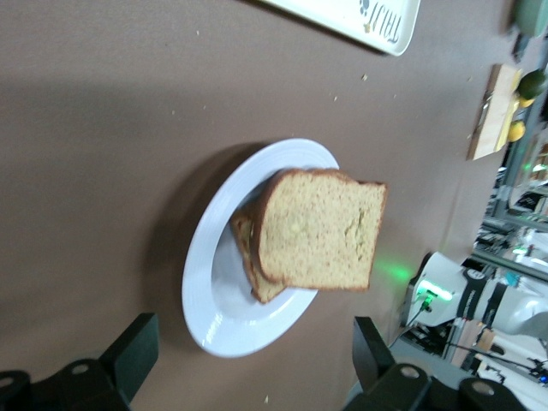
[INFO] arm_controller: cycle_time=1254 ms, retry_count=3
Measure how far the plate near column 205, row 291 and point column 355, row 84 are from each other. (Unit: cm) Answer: 29.1
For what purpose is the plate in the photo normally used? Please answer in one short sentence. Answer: It is normally used for holding and serving food.
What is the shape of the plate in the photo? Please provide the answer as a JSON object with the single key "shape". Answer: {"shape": "round"}
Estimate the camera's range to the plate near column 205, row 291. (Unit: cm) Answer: 26.7
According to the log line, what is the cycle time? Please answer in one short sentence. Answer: The cycle time is 1254 ms.
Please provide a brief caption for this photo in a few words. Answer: Sliced bread on a white plate
